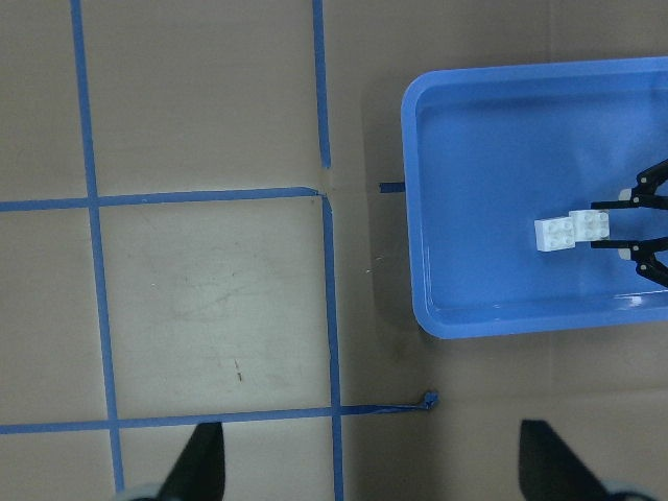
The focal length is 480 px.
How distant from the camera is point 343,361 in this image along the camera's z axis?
20.63 inches

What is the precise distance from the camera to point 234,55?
49.0cm

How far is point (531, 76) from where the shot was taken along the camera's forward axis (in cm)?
46.9

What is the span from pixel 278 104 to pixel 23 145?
26.2 centimetres

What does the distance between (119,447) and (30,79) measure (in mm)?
394

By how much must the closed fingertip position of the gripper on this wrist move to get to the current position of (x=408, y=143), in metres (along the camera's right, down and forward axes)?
(0.058, -0.164, 0.313)

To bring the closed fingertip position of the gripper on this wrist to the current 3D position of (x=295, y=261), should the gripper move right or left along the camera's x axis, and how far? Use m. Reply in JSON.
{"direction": "left", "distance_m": 0.056}

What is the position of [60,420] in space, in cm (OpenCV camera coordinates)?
(-29.8, 18.0, 51.9)

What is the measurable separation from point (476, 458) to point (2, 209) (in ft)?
1.88

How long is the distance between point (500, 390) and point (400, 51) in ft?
1.24

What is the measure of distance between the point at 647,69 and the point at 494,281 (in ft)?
0.84

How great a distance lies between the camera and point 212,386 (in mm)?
522

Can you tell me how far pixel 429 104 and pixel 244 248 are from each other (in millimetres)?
242

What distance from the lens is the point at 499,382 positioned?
0.53 metres

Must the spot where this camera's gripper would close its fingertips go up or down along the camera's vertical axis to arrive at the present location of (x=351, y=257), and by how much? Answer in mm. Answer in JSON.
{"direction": "up", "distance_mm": 52}

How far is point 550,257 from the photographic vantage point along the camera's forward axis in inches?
20.43

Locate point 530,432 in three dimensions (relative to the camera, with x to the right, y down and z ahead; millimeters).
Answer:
(55, 51, 137)

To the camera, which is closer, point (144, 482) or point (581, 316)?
point (581, 316)

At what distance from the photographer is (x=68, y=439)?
522mm

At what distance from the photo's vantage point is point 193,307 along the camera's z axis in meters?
0.51

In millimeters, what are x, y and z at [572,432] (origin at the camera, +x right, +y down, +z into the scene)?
(264, 202, 541)

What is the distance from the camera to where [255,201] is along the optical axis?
50.4 cm

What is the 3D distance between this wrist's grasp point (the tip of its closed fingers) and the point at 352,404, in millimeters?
384
